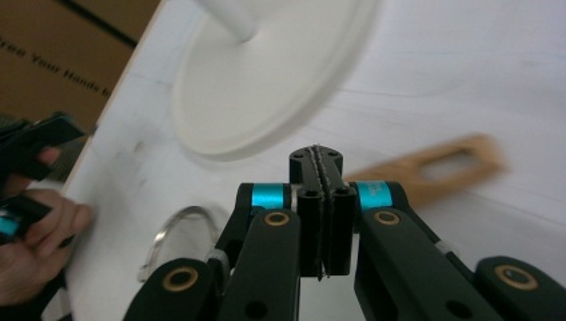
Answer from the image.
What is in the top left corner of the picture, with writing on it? A brown cardboard box
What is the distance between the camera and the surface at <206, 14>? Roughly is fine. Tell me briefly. That's 304 millimetres.
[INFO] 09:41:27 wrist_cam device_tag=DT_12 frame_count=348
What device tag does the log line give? DT_12
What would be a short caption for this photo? Black gripper over a cluttered white tabletop
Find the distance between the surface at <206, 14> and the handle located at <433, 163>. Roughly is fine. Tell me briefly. It comes to 280 millimetres.
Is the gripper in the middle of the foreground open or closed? Closed
